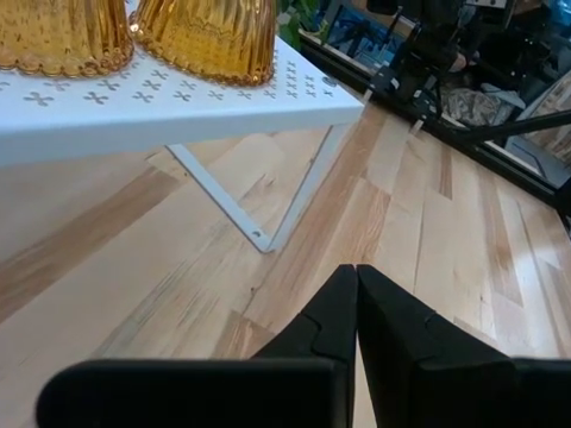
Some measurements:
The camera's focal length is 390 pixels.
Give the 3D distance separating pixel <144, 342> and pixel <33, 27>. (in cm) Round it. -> roughly 16 centimeters
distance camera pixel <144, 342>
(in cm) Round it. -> 23 centimeters from the camera.
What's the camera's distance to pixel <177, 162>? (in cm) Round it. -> Roughly 35 centimeters.
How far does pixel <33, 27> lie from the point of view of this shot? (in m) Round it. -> Roughly 0.13 meters.
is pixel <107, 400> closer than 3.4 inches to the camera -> yes
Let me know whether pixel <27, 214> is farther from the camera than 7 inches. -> yes
